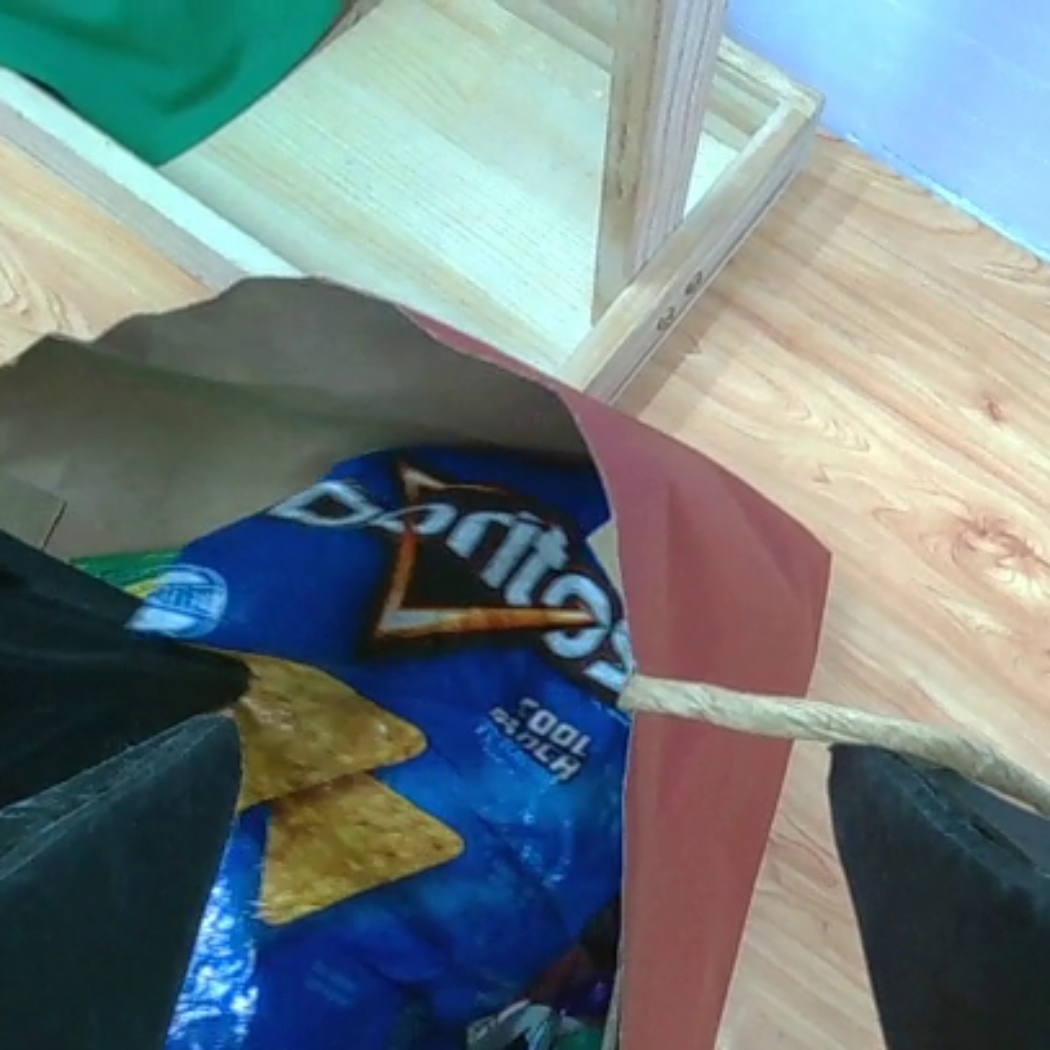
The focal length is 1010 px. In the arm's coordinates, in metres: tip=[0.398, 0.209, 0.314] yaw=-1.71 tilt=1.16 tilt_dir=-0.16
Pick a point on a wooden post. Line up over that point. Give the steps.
Wooden post: pixel (664, 37)
Where the gripper would land: (529, 826)
Offset right in the picture ~ 0.038 m
Offset up in the picture ~ 0.238 m
Picture right, in the arm's axes = (cos(yaw), sin(yaw)) = (cos(-1.71), sin(-1.71)) = (-0.139, -0.990)
Picture up, in the arm's axes = (-sin(yaw), cos(yaw)) = (0.990, -0.139)
Move = offset right * picture right + offset up * picture up = 0.038 * (-0.139, -0.990) + 0.238 * (0.990, -0.139) = (0.230, -0.071) m
Target = tip + move = (0.398, 0.209) + (0.230, -0.071) = (0.628, 0.138) m
Distance to move = sqrt(0.230**2 + (-0.071)**2) = 0.241 m
Lined up already (within 0.02 m)? 0.241 >= 0.02, so no
